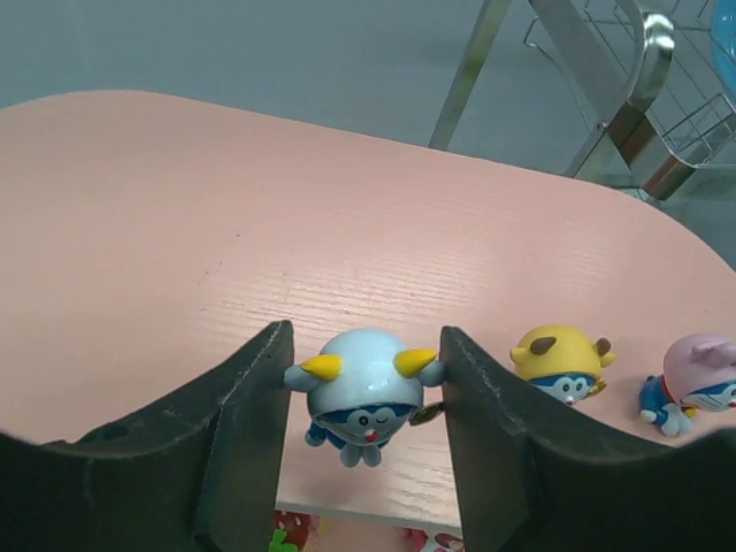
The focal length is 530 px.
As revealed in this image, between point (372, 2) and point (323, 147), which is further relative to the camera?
point (372, 2)

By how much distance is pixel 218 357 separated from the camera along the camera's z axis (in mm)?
194

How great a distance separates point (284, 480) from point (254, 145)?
0.505 feet

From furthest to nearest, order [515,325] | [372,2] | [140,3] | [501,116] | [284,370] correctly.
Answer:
[501,116] > [372,2] > [140,3] > [515,325] > [284,370]

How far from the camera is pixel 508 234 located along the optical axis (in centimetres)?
25.1

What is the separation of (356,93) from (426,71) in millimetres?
85

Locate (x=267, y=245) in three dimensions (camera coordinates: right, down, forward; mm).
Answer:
(-42, -13, 224)

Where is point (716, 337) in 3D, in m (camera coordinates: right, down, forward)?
(0.124, 0.022, 0.185)

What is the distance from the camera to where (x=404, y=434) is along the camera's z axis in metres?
0.19

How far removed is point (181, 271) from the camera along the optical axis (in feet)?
0.69

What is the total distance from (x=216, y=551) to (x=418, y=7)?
554 mm

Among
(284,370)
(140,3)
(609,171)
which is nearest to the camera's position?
(284,370)

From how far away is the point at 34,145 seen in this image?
0.23 meters

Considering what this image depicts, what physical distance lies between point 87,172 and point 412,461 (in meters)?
0.18

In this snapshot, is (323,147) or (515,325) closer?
(515,325)

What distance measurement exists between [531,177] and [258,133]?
0.14 meters

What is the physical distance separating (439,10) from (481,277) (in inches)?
16.24

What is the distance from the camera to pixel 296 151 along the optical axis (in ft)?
0.84

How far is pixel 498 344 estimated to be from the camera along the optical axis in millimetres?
218

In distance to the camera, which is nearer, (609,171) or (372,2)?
(609,171)

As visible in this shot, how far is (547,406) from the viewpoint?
8.8 centimetres

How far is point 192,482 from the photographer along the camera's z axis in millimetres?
67

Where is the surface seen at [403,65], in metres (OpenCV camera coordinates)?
(0.040, -0.237, 0.590)
